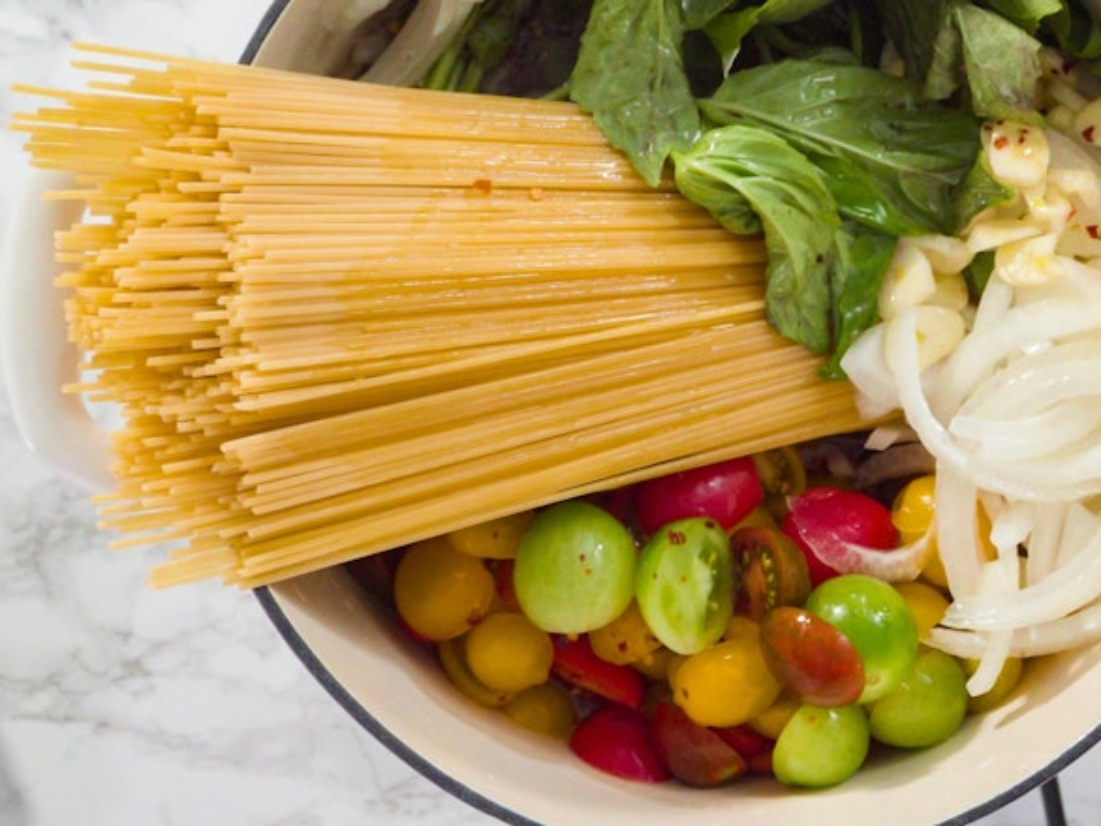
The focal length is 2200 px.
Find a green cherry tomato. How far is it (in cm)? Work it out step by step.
Pixel: (686, 584)
Edge pixels: (684, 654), (690, 519)
Apparent size = √((690 − 684)² + (654 − 519)²) = 135 px
True size ≈ 3.4 cm
Depth = focal length × true size ÷ apparent size = 2200 × 3.4 ÷ 135 = 55.4 cm
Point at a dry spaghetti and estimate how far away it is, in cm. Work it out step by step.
Pixel: (389, 312)
Edge pixels: (61, 261), (852, 393)
Apparent size = √((852 − 61)² + (393 − 261)²) = 802 px
True size ≈ 19.6 cm
Depth = focal length × true size ÷ apparent size = 2200 × 19.6 ÷ 802 = 53.8 cm
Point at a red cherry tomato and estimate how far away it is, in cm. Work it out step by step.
Pixel: (699, 496)
Edge pixels: (634, 509), (759, 483)
Apparent size = √((759 − 634)² + (509 − 483)²) = 128 px
True size ≈ 3.3 cm
Depth = focal length × true size ÷ apparent size = 2200 × 3.3 ÷ 128 = 56.7 cm
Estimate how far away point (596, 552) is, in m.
0.558
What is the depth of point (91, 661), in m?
0.641
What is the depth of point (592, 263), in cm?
55.3
